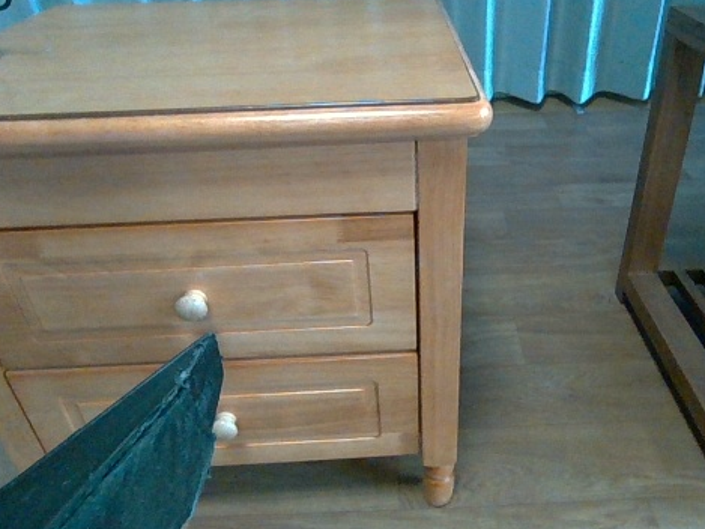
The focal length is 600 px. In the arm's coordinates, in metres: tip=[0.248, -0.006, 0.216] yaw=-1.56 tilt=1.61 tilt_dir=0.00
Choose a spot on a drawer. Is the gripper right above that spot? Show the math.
Drawer: pixel (320, 286)
Spot straight below the gripper: below the picture
Error right in the picture ≈ -0.088 m
Error up in the picture ≈ 0.336 m
Picture right, in the arm's axes = (cos(yaw), sin(yaw)) = (cos(-1.56), sin(-1.56)) = (0.011, -1.000)
Picture up, in the arm's axes = (-sin(yaw), cos(yaw)) = (1.000, 0.011)
Move = error right · picture right + error up · picture up = -0.088 · (0.011, -1.000) + 0.336 · (1.000, 0.011) = (0.335, 0.092) m
Target = tip + move = (0.248, -0.006) + (0.335, 0.092) = (0.583, 0.086) m
Distance to move = √(0.335² + 0.092²) = 0.347 m
Lined up (within 0.02 m)? 0.347 ≥ 0.02, so no
